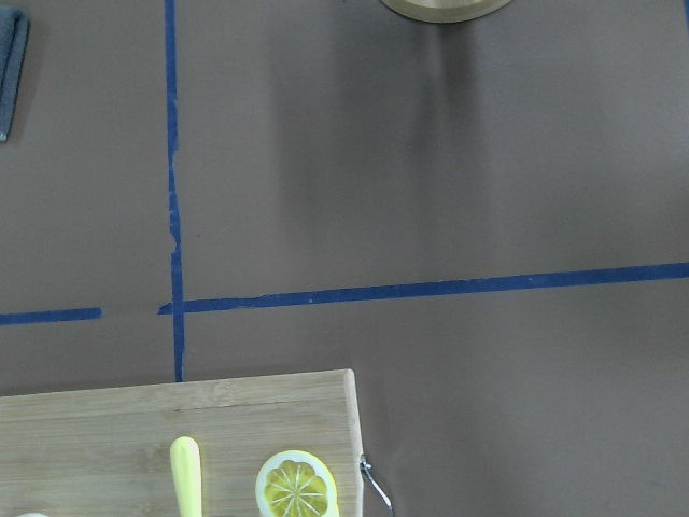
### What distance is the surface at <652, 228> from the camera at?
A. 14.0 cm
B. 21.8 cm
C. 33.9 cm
C

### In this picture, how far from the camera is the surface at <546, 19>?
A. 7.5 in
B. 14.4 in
B

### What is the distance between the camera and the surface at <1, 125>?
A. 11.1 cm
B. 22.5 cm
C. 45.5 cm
C

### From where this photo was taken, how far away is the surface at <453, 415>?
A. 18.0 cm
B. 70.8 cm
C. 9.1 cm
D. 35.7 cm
D

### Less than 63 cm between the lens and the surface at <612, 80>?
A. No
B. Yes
B

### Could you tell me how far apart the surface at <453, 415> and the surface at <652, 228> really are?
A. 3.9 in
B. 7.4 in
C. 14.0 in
B

